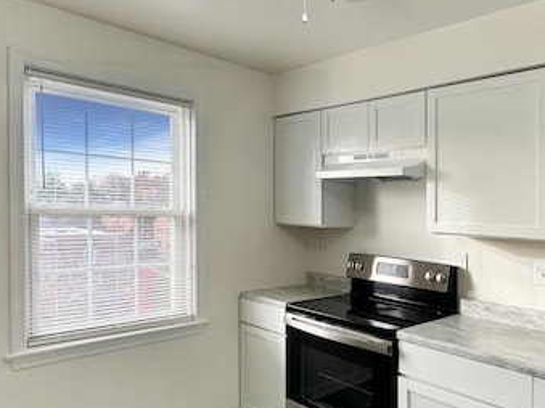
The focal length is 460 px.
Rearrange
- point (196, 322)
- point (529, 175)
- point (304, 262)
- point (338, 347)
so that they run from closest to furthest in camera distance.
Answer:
point (529, 175) → point (338, 347) → point (196, 322) → point (304, 262)

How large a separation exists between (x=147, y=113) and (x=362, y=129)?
1288 millimetres

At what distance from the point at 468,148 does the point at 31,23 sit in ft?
7.39

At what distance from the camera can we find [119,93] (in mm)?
2744

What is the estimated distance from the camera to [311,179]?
312 centimetres

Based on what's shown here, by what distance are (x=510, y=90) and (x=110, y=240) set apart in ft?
7.39

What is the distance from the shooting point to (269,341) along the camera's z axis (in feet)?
9.98

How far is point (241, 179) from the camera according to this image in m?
3.28

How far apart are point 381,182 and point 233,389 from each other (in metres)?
1.72

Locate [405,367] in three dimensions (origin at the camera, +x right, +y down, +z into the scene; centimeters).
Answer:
(65, 78, 217)

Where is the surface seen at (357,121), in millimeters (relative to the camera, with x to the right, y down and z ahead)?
(544, -520, 2832)

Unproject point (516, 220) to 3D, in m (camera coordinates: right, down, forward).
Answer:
(1.15, 0.08, 2.04)

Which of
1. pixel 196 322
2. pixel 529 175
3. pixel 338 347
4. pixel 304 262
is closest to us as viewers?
pixel 529 175

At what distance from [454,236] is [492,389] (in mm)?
956

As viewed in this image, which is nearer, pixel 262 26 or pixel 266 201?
pixel 262 26

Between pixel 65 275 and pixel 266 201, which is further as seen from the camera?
pixel 266 201

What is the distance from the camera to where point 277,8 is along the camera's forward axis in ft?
7.48

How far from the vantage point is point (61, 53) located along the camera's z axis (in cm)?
254

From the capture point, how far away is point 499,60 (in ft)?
6.79

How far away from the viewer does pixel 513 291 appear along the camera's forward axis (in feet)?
7.58

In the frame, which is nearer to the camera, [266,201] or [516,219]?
[516,219]

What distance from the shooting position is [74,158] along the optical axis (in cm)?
261

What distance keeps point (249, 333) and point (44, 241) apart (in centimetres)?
138
